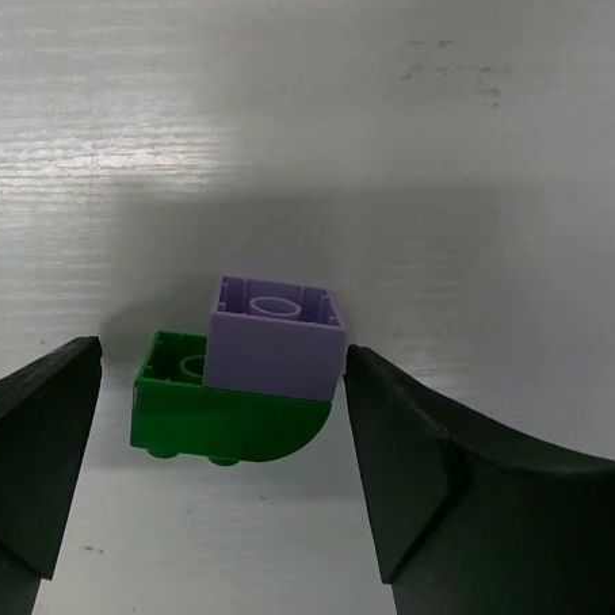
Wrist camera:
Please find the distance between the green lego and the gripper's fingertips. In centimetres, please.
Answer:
2.6 cm
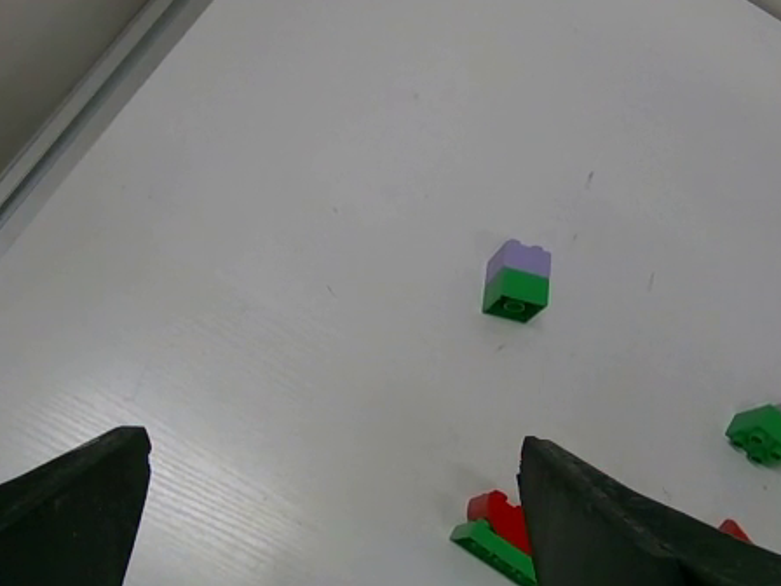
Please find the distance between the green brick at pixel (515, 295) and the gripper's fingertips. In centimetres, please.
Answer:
29.9 cm
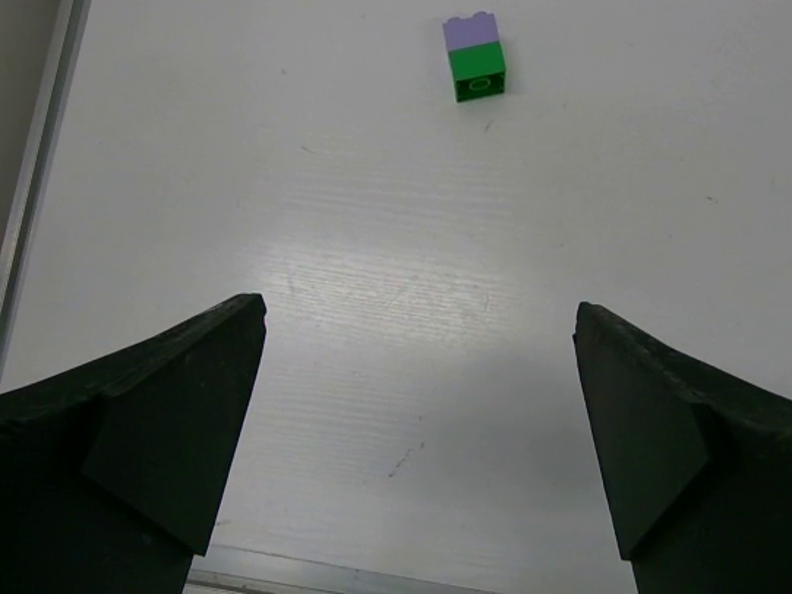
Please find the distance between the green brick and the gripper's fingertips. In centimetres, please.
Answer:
22.7 cm
